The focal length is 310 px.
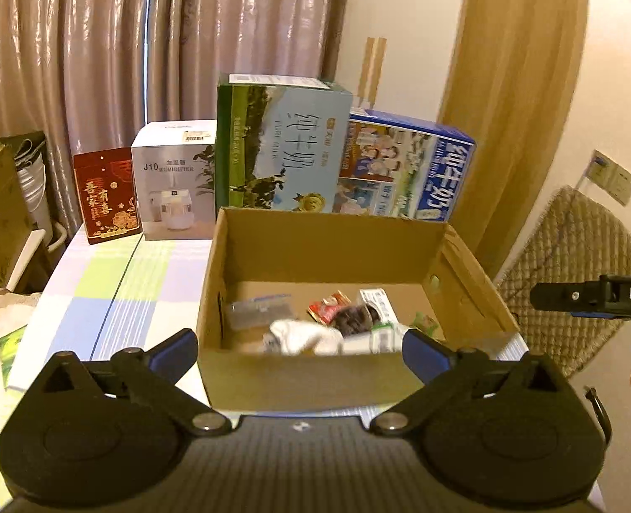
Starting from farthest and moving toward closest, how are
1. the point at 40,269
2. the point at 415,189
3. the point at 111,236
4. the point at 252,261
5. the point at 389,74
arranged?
the point at 40,269, the point at 389,74, the point at 415,189, the point at 111,236, the point at 252,261

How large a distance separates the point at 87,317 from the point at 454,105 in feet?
2.621

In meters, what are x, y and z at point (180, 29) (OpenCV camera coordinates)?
(-0.537, -0.928, 0.937)

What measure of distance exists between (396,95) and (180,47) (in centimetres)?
91.0

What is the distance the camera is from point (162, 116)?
1.145m

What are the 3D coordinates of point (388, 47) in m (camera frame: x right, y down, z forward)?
(0.225, -0.616, 0.759)

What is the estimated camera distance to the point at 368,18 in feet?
2.766

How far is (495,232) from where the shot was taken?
89.4 cm

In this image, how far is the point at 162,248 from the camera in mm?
493

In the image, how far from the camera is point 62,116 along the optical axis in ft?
3.107

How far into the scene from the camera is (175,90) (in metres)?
1.085

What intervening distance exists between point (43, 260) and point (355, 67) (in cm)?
148.5

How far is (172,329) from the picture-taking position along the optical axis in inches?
14.88

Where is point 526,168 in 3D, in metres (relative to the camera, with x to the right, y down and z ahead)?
(0.636, -0.262, 0.754)

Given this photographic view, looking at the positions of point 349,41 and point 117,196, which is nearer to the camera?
point 117,196

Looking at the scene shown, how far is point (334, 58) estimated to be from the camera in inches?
46.56

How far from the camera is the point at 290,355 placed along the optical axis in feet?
0.774

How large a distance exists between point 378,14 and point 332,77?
47.8 cm

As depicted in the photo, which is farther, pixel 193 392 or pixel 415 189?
pixel 415 189

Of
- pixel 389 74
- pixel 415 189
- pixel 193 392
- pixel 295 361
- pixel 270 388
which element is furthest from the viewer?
pixel 389 74

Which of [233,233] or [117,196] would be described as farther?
[117,196]

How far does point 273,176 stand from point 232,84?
163 mm

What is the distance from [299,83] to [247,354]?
1.289 ft
